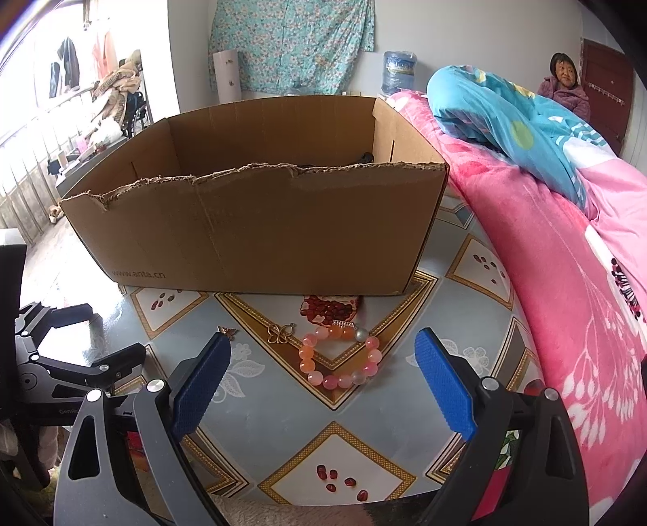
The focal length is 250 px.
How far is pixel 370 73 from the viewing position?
1537 mm

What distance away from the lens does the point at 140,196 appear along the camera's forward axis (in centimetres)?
12.1

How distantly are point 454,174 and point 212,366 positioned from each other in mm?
409

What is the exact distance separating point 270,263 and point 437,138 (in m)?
0.447

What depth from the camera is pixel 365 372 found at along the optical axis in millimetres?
151

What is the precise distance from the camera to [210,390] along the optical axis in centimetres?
8.5

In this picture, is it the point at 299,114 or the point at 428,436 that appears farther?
the point at 299,114

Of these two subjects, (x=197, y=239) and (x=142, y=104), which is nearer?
(x=197, y=239)

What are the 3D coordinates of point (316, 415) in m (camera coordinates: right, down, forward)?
(-0.003, 0.093, 0.137)

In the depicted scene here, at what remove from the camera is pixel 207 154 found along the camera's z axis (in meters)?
0.311

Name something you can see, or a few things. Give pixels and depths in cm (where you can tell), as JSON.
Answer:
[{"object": "gold bow-shaped charm", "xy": [280, 334], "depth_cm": 17.6}, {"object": "small butterfly charm", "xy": [227, 332]}, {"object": "pink quilt", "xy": [566, 251]}, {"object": "person", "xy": [564, 83]}, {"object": "open cardboard box", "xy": [259, 227], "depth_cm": 14.3}]

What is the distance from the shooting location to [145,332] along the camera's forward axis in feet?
0.560

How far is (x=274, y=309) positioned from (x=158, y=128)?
29.6 centimetres

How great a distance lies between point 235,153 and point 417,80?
2.040 metres

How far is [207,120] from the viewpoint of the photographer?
27.4cm

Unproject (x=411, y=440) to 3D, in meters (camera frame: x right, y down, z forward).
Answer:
(0.057, 0.108, 0.120)

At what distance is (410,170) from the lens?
113 mm

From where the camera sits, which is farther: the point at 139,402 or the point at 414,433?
the point at 414,433
